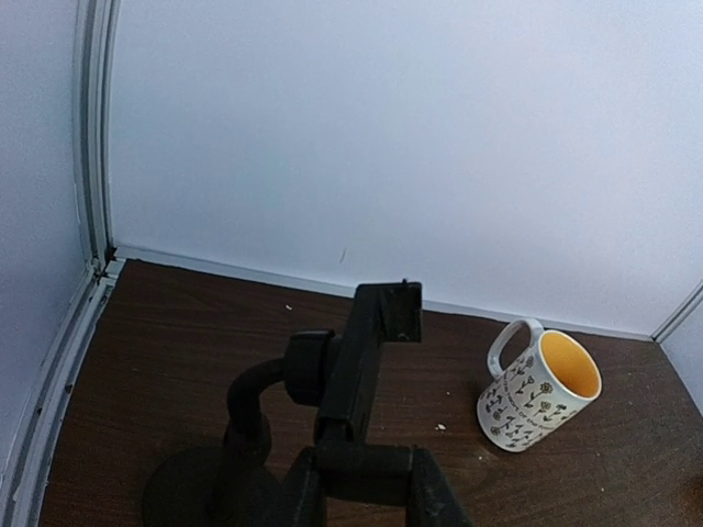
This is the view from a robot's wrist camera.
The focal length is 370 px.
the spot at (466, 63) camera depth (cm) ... 32.5
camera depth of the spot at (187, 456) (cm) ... 24.2
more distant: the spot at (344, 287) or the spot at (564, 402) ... spot at (344, 287)
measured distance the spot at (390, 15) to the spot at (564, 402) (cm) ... 39.4
